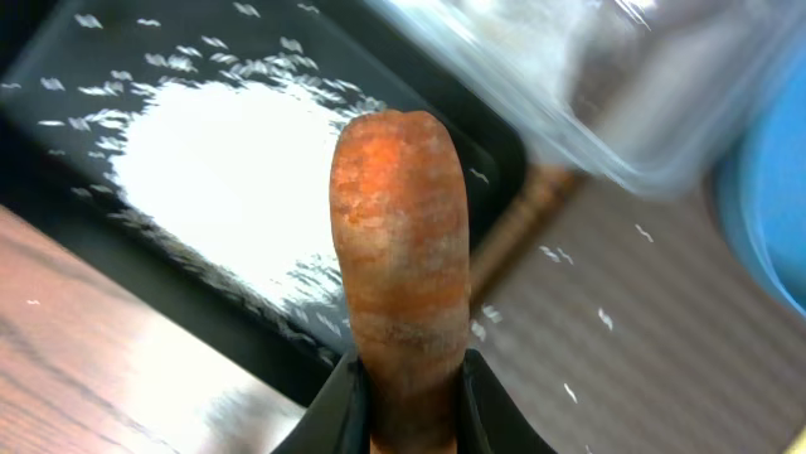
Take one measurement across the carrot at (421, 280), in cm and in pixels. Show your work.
Physical size ≈ 2.5 cm
Endpoints: (344, 284), (469, 279)
Apparent size = √((469 − 344)² + (284 − 279)²) = 125 px
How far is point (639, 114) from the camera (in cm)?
21.2
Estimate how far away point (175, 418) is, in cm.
25.8
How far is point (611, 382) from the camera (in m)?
0.282
